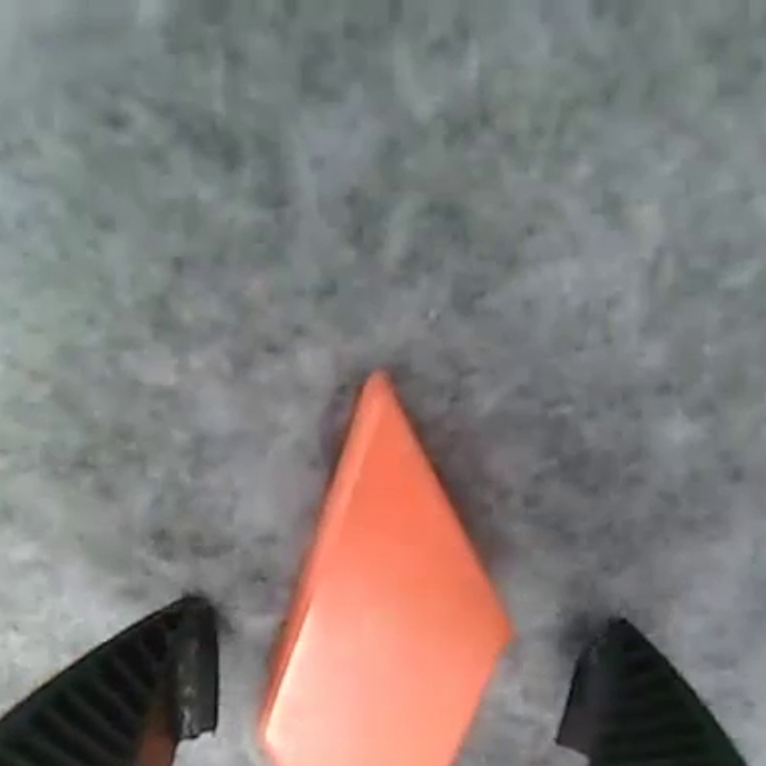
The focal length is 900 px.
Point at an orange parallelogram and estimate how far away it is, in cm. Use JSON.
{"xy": [398, 630], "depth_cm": 10.5}
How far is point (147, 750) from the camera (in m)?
0.10
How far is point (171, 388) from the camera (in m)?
0.10
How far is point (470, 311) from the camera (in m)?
0.10
